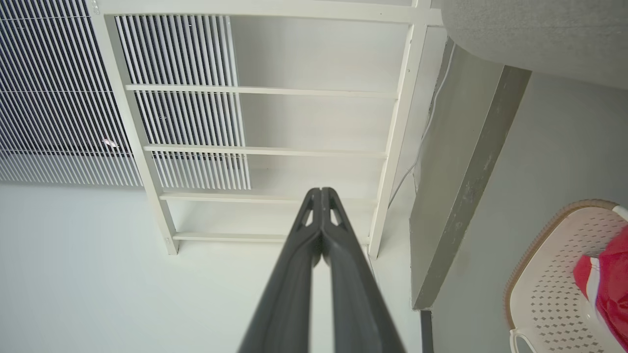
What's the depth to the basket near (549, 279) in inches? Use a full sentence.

By my estimate, the basket near (549, 279) is 15.4 in from the camera.

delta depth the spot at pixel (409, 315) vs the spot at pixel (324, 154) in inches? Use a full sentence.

The distance from the camera to the spot at pixel (409, 315) exceeds that to the spot at pixel (324, 154) by 6.5 in.

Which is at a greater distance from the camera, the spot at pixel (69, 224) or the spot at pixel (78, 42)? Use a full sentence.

Ranking the spot at pixel (69, 224) and the spot at pixel (78, 42) by depth, the farther comes out as the spot at pixel (69, 224).

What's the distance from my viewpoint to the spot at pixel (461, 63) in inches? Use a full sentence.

From the viewpoint of this photo, the spot at pixel (461, 63) is 27.1 in away.

